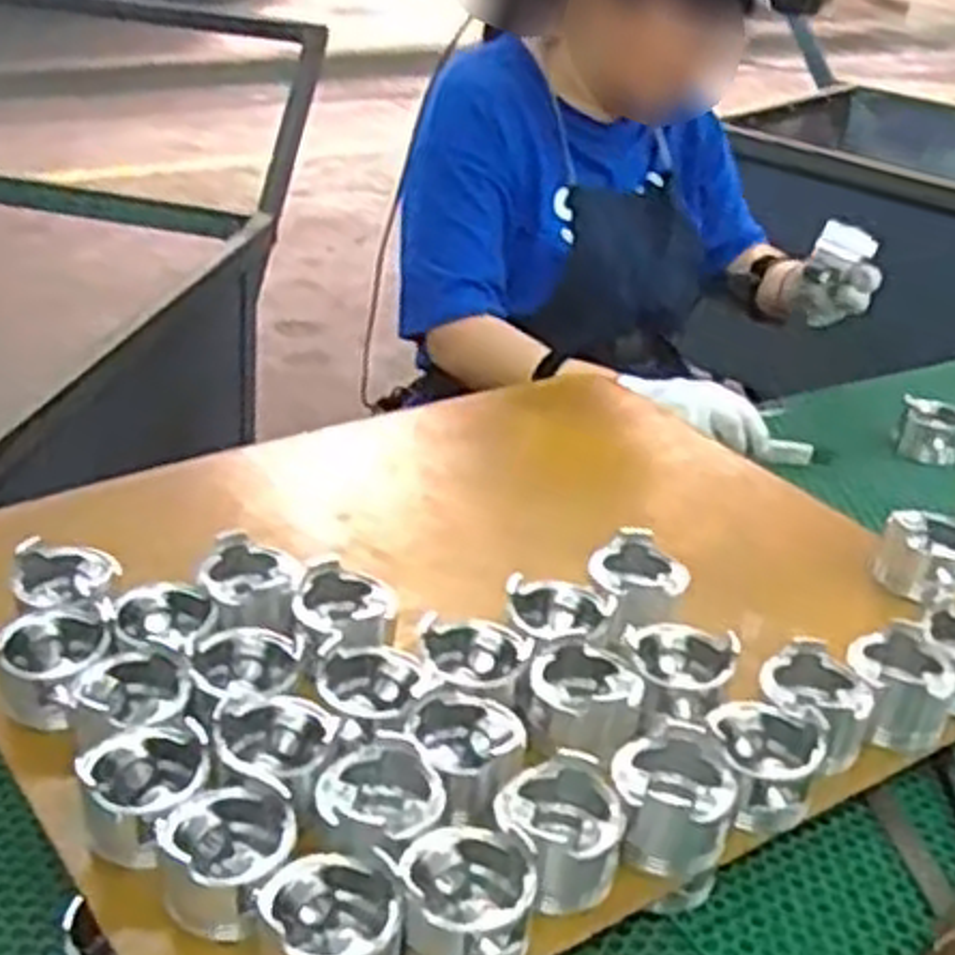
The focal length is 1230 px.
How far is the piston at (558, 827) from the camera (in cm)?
62.1
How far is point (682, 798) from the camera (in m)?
0.62
